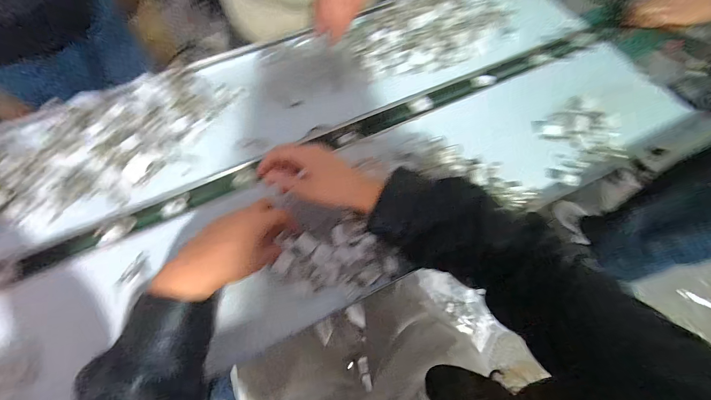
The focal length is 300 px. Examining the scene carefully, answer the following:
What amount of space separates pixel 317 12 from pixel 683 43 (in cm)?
70.6

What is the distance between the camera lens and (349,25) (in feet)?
1.75

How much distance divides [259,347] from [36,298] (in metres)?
0.29

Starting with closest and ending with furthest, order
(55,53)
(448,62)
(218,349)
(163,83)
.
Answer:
(218,349), (163,83), (448,62), (55,53)

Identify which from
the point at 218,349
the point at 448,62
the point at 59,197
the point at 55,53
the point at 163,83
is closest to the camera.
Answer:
the point at 218,349

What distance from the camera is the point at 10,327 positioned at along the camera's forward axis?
368 millimetres

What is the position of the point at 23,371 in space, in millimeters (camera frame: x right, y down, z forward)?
(-375, 194, 344)

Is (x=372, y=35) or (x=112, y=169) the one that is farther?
(x=372, y=35)

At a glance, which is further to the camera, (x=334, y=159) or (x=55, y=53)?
(x=55, y=53)

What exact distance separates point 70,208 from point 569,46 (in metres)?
0.89

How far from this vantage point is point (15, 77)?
0.69 meters

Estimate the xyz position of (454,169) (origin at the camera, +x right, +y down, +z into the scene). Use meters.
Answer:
(0.144, -0.044, 0.443)

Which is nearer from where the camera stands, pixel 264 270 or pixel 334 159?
pixel 264 270

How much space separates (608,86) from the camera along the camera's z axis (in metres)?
0.59

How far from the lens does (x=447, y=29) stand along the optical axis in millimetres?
510

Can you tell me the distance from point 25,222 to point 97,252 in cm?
10.4

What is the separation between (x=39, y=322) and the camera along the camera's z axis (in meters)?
0.37

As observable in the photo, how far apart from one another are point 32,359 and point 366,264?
15.89 inches

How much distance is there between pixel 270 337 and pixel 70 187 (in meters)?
0.36

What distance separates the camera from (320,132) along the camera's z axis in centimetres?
49.4

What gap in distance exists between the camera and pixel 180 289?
0.27 metres

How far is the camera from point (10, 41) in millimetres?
666

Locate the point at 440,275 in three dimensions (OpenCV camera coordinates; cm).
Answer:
(10.8, 9.5, 38.3)
